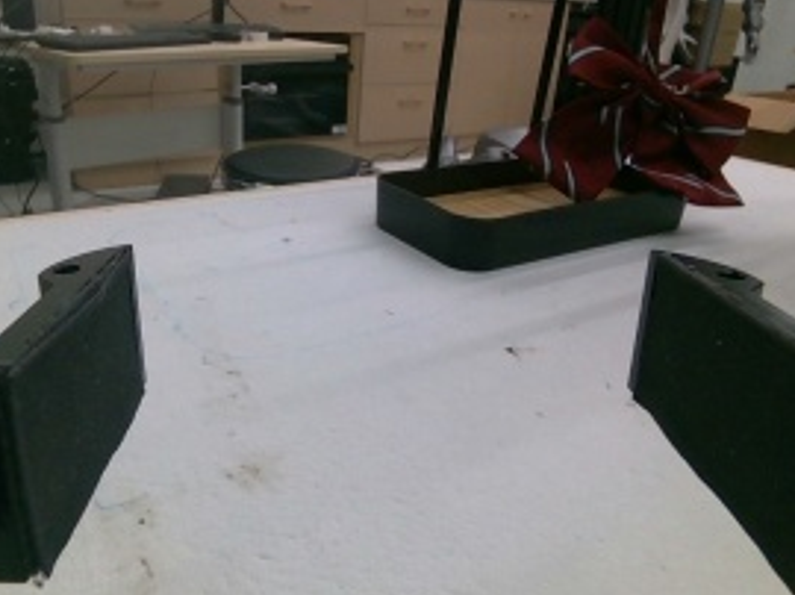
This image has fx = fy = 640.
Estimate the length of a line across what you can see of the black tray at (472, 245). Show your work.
Actual size ≈ 19.9 cm
Opposite edges: (378, 216), (681, 216)
Apparent size = 681 − 378 = 303 px
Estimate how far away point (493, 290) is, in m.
0.321
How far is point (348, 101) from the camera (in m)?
2.948
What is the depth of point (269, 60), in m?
1.568
